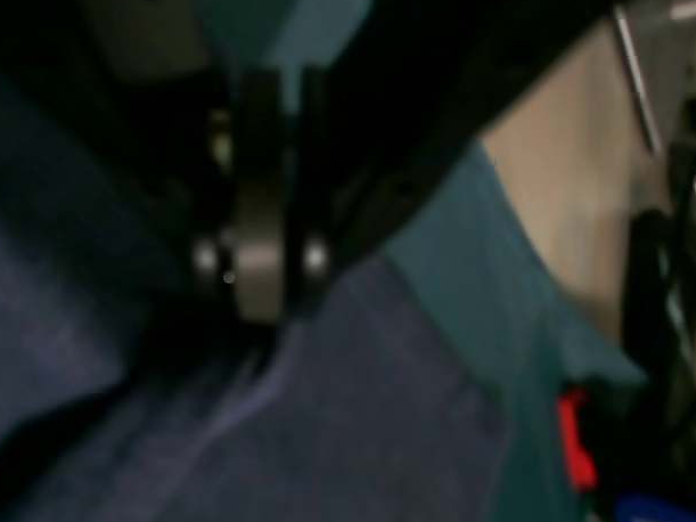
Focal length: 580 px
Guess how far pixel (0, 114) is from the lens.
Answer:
14.5 centimetres
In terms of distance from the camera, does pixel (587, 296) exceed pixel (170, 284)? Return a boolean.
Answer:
true
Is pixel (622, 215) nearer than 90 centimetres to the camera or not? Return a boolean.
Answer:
true
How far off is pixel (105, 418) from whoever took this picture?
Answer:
16.2 centimetres
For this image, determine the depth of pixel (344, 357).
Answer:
25.9 centimetres
